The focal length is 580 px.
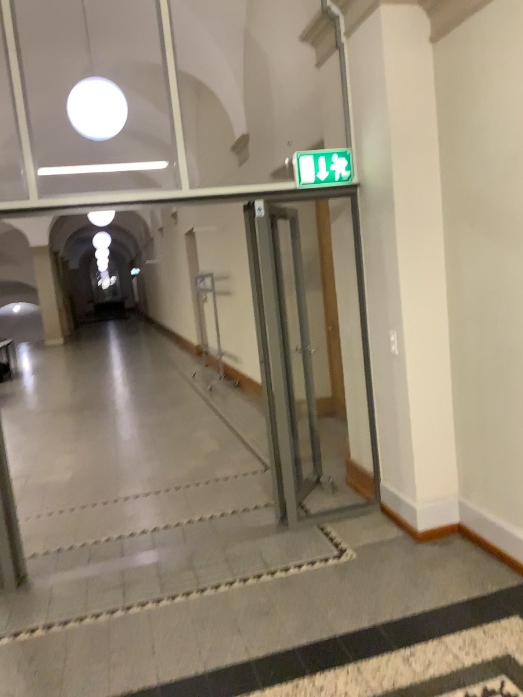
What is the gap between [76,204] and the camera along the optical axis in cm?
326

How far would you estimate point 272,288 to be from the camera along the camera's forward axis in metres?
3.68

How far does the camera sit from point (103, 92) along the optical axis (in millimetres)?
4746

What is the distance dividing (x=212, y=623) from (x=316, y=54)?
3.23m

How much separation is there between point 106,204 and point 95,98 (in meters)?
1.96

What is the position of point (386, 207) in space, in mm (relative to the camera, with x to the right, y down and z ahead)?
(726, -769, 3312)

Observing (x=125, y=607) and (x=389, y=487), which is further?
(x=389, y=487)

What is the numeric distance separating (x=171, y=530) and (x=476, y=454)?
2020 mm

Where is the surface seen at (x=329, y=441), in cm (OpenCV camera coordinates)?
(59, 86, 494)

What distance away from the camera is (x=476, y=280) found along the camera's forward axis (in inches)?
121

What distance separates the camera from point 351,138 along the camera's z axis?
3.64 m

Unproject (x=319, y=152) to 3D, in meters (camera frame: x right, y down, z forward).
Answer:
(0.38, -1.23, 3.77)

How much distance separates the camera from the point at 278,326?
3.82 metres

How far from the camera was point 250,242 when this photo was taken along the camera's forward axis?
11.8 feet

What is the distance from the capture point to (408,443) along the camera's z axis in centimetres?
345

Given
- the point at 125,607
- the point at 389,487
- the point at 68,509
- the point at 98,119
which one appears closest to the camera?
the point at 125,607

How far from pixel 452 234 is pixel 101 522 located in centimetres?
304

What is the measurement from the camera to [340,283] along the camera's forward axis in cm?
403

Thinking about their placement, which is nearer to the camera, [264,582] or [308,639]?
[308,639]

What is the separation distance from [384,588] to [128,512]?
2.07 meters

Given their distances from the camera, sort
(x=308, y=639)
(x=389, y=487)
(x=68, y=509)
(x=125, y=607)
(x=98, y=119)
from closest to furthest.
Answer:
(x=308, y=639)
(x=125, y=607)
(x=389, y=487)
(x=68, y=509)
(x=98, y=119)

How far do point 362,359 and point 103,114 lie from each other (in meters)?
2.92

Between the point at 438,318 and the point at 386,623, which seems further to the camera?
the point at 438,318
